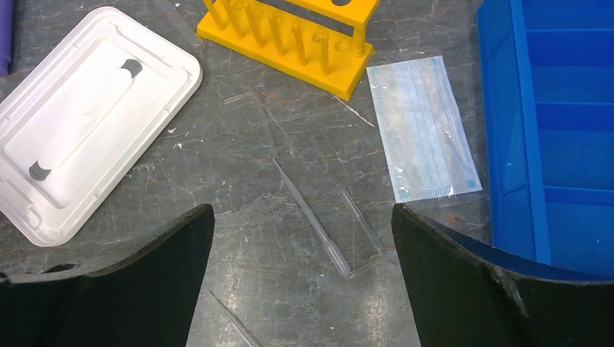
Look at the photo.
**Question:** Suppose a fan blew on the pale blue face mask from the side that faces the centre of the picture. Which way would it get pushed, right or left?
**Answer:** right

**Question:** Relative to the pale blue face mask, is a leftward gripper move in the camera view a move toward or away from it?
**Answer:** away from

